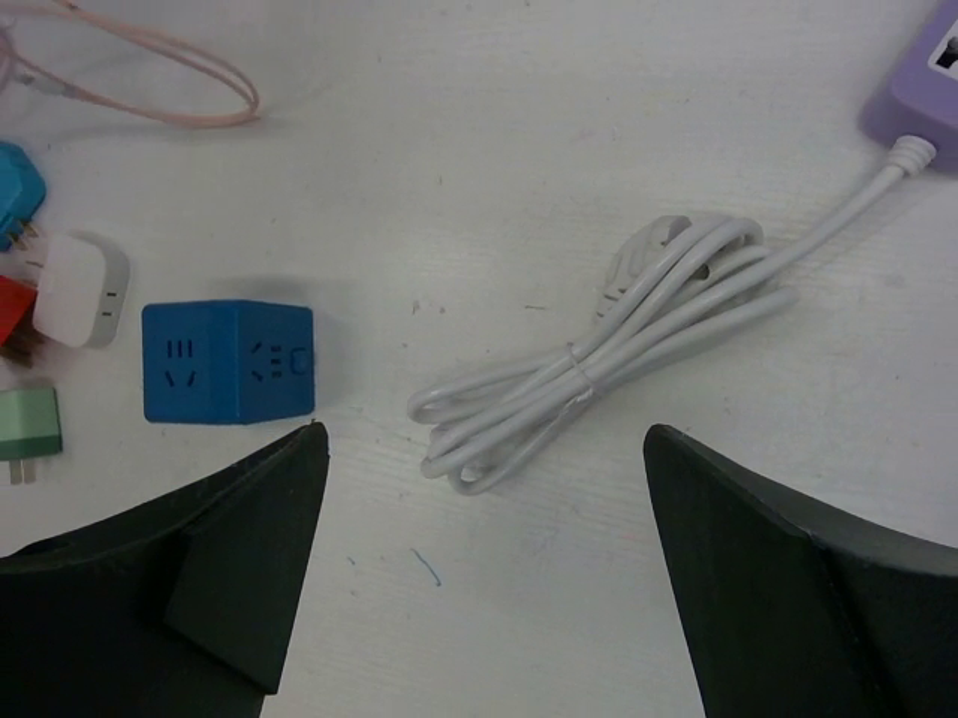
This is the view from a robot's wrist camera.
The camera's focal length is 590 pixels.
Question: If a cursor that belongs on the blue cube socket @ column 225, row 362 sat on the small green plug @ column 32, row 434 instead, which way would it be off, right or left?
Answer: left

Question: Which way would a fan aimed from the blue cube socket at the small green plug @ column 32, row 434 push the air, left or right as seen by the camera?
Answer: left

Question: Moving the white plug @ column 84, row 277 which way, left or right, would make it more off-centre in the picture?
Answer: left

